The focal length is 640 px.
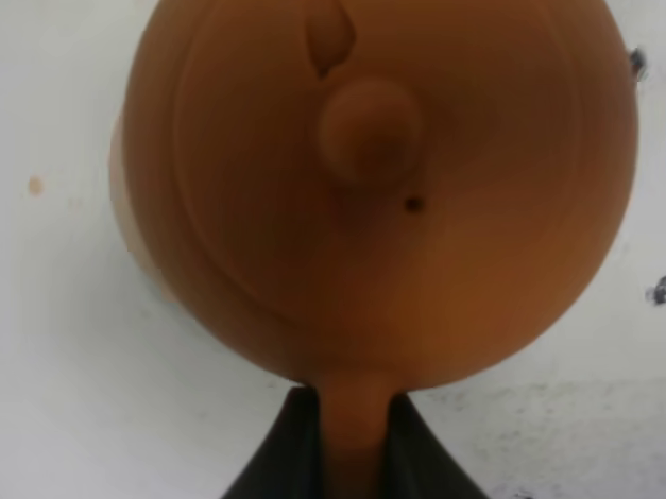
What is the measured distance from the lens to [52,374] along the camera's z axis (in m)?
0.340

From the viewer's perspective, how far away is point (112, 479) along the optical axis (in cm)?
33.9

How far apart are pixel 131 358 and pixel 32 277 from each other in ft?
0.224

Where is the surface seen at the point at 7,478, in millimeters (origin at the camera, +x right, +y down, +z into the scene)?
(-186, 131, 372)

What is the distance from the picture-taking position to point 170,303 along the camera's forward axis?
0.298 meters

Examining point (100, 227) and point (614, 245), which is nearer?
point (614, 245)

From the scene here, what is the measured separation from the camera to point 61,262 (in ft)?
1.054

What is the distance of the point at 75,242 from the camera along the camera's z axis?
315 millimetres

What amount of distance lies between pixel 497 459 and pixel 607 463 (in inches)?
1.50

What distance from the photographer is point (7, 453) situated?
1.205 ft

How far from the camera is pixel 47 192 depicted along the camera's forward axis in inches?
12.42

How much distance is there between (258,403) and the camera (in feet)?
0.950

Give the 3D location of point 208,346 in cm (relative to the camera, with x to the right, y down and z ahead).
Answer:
(-5.7, 4.4, 29.5)

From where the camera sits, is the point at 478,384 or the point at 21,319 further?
the point at 21,319

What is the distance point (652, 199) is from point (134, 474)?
0.888 feet

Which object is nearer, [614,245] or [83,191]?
[614,245]

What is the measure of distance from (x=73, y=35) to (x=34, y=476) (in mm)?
239

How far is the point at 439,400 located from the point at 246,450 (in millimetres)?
98

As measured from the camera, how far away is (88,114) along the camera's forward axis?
0.297m

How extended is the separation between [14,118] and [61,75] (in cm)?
3.7

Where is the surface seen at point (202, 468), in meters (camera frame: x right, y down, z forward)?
(-0.062, 0.105, 0.311)
